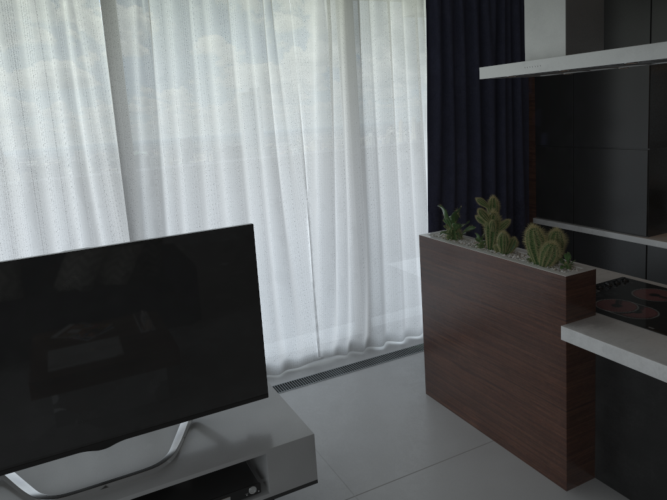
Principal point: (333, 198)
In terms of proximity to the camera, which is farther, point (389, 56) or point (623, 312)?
point (389, 56)

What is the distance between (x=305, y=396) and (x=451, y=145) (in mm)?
1974

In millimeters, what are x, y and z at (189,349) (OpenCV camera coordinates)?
(-530, 556, 2113)

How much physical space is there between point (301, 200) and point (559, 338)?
1825 millimetres

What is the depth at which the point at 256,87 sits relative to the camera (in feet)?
11.5

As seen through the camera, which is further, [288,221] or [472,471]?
[288,221]

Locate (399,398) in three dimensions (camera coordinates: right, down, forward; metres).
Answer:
(0.39, 1.17, 3.37)

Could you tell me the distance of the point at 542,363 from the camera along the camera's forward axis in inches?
99.1

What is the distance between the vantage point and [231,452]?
6.77 feet

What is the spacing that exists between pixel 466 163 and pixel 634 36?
4.32 feet

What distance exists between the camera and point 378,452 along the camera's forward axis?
2862 mm

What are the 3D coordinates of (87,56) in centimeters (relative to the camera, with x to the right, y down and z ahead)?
(-133, -77, 310)

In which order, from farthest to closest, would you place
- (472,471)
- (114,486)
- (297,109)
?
(297,109) > (472,471) > (114,486)

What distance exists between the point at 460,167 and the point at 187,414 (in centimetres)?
272

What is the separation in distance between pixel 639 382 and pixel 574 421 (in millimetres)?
332

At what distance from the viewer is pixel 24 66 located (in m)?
2.95

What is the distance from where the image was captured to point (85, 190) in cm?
311

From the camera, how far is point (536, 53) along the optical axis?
275 cm

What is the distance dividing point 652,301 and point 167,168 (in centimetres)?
258

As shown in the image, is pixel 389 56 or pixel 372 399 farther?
pixel 389 56

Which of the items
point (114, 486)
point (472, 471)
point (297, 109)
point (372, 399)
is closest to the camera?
point (114, 486)

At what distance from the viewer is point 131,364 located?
2.03m

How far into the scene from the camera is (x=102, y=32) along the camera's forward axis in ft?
10.2
